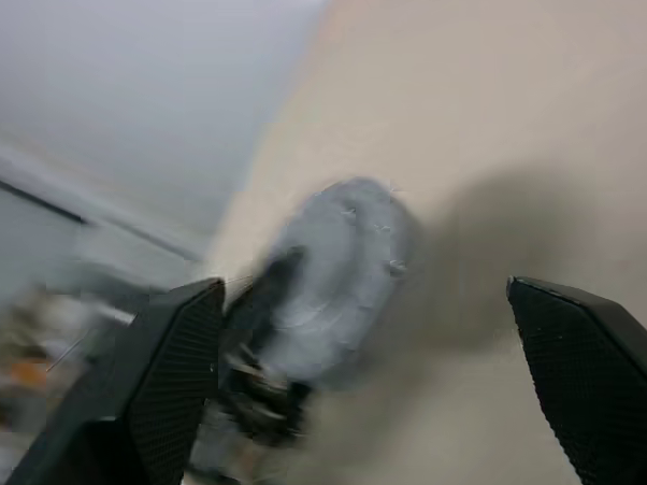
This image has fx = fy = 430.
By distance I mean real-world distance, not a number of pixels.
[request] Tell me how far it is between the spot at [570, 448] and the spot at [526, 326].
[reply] ~2.6 cm
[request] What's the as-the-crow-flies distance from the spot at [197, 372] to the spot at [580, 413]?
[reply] ~7.1 cm
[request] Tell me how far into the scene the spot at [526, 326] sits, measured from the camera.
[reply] ~9.6 cm
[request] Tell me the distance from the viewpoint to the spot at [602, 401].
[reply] ~6.9 cm
